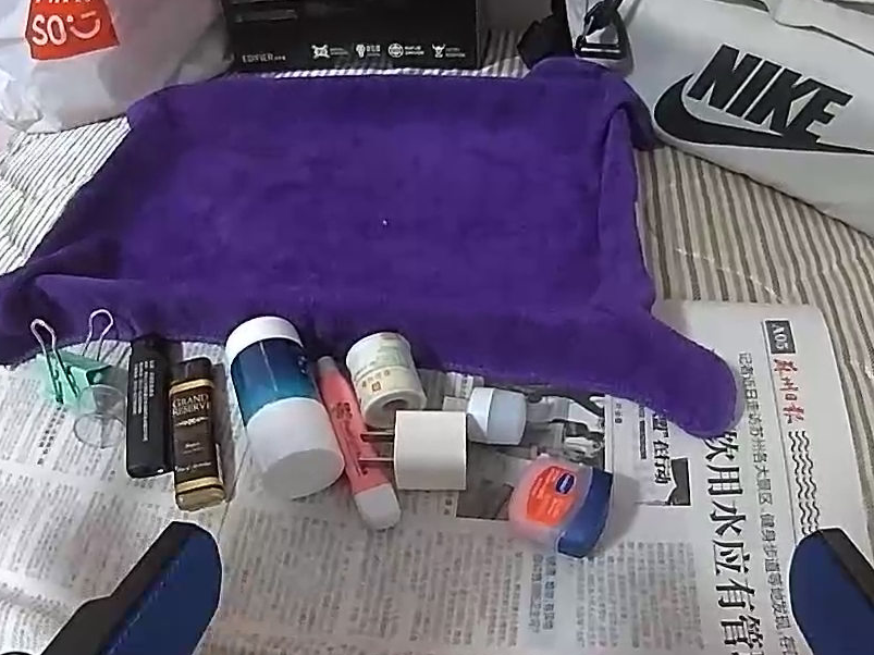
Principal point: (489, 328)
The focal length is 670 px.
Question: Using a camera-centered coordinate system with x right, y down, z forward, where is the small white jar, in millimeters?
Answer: (-53, 13, 275)

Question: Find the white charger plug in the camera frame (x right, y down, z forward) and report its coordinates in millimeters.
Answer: (-30, 43, 255)

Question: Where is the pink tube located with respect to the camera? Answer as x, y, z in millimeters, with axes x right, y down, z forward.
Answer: (-64, 44, 272)

